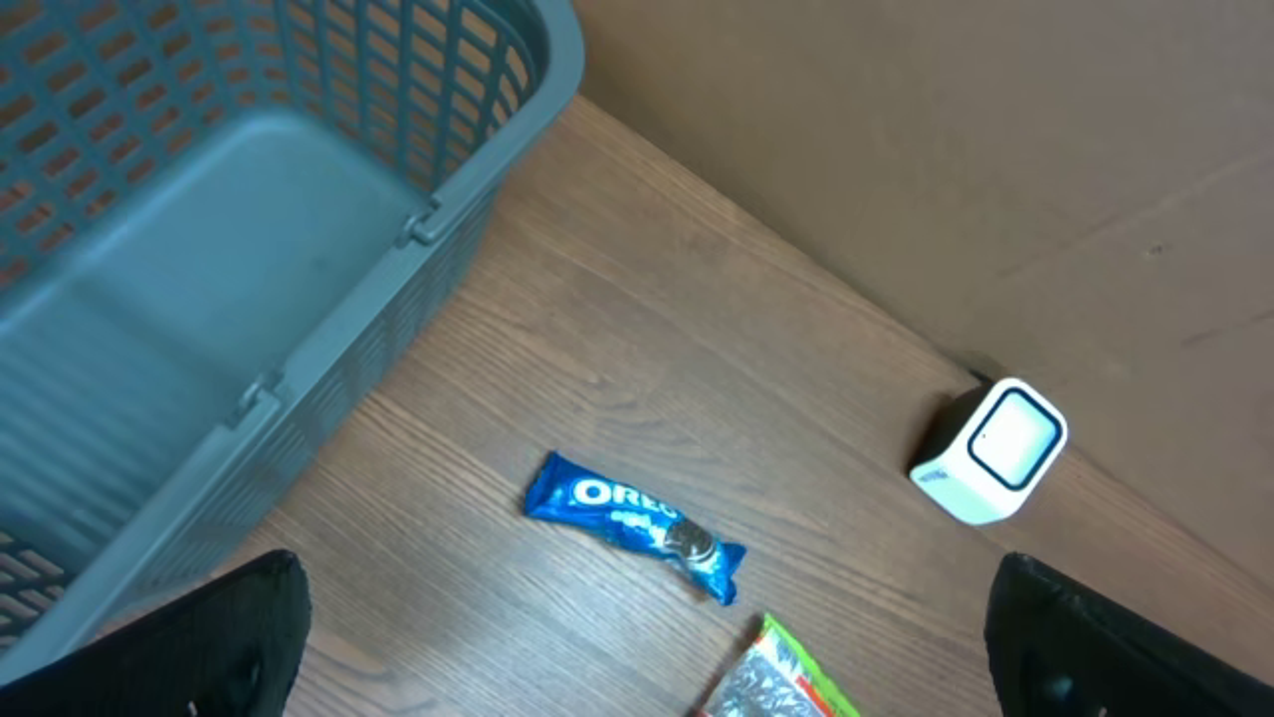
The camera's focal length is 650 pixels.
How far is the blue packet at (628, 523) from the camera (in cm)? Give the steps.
Physical span ≈ 17.9 cm
Edges: (535, 481), (734, 571)
Apparent span = √((734 - 535)² + (571 - 481)²) = 218 px
Depth = focal length · physical span / apparent span = 650 · 17.9 / 218 = 53.4 cm
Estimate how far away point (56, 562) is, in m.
0.43
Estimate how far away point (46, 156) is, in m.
0.40
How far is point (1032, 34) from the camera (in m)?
0.44
